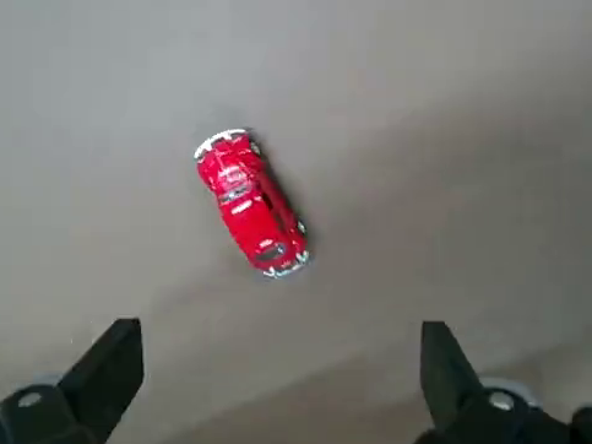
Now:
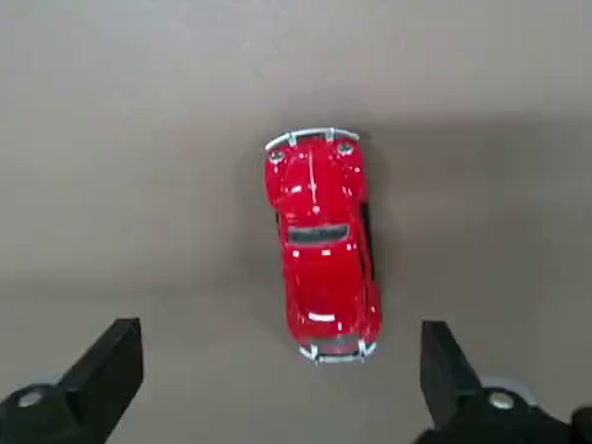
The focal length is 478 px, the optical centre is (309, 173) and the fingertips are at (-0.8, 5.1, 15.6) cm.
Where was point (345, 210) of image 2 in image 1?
[246, 173]
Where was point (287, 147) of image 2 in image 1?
[207, 152]
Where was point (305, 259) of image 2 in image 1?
[235, 211]
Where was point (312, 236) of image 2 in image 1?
[233, 196]
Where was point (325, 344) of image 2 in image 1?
[270, 261]
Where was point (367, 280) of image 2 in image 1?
[277, 211]
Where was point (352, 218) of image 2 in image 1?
[252, 177]
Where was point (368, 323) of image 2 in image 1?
[293, 240]
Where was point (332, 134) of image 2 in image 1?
[229, 133]
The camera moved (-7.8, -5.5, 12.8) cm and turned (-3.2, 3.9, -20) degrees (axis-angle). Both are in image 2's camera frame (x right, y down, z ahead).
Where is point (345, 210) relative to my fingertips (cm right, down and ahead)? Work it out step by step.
In image 1: (246, 173)
Lens distortion: small
With the camera's turn undone = (246, 173) rotated by (3.2, -3.9, 20) degrees = (221, 119)
Shift in x = 221 - 345 = -124 px
Pixels from centre = 221 - 309 = -88 px
Depth = (focal length × move right - pixels from centre × move ahead) / shift = (478 × (-7.8) - (-88) × 12.8) / (-124) = (-3728.4 - (-1126.4)) / (-124) = -2602 / (-124) = 21.0 cm
Right of the camera = (x - centre x) × depth / focal length = (345 - 309) × 21.0 / 478 = 1.6 cm
Down from the camera = (y - centre y) × depth / focal length = (210 - 173) × 21.0 / 478 = 1.6 cm
Offset = (right, down, depth) - fingertips = (1.6, 1.6, 21.0) - (-0.8, 5.1, 15.6) = (2.4, -3.5, 5.4) cm
Between the fingers? no
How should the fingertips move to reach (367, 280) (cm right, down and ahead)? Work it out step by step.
In image 1: (277, 211)
Lens distortion: small
With the camera's turn undone = (277, 211) rotated by (3.2, -3.9, 20) degrees = (238, 166)
Shift in x = 238 - 367 = -129 px
Pixels from centre = 238 - 309 = -71 px
Depth = (focal length × move right - pixels from centre × move ahead) / shift = (478 × (-7.8) - (-71) × 12.8) / (-129) = (-3728.4 - (-908.8)) / (-129) = -2819.6 / (-129) = 21.9 cm
Right of the camera = (x - centre x) × depth / focal length = (367 - 309) × 21.9 / 478 = 2.7 cm
Down from the camera = (y - centre y) × depth / focal length = (280 - 173) × 21.9 / 478 = 4.9 cm
Offset = (right, down, depth) - fingertips = (2.7, 4.9, 21.9) - (-0.8, 5.1, 15.6) = (3.5, -0.2, 6.3) cm
Between the fingers? no
